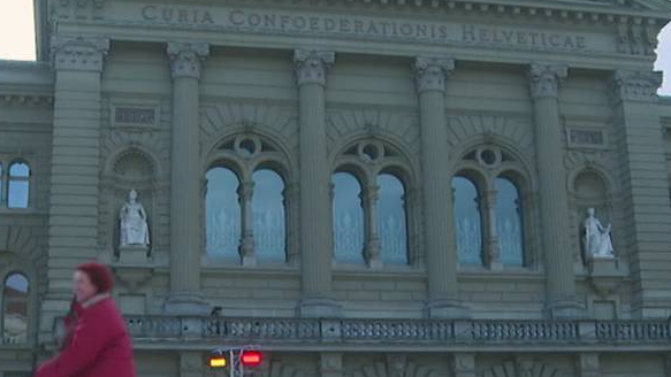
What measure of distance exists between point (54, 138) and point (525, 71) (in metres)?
16.6

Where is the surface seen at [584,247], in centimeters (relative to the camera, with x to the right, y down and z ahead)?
(862, 206, 4330)

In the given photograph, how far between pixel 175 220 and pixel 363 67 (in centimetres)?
887

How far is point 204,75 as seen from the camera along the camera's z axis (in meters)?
41.5

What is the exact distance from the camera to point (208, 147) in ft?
135

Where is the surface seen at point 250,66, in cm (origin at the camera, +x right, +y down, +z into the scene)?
(-291, -418, 4214)

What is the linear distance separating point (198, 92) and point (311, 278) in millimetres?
7327

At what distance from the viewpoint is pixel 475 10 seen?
144 ft

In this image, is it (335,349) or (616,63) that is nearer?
(335,349)

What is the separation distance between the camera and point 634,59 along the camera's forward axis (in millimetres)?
45195

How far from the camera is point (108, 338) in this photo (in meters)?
8.44

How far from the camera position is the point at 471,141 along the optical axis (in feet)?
143

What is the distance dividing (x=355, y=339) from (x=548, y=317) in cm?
734

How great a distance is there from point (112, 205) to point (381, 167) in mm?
9330

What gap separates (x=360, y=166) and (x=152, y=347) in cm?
1016

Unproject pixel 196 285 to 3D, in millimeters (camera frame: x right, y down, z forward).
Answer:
(-4396, 3070, 38831)

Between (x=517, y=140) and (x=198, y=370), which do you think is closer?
(x=198, y=370)

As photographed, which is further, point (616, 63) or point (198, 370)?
point (616, 63)

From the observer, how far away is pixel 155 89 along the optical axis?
4102 centimetres

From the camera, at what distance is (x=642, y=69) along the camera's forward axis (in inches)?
1781

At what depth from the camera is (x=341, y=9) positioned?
42.7 meters
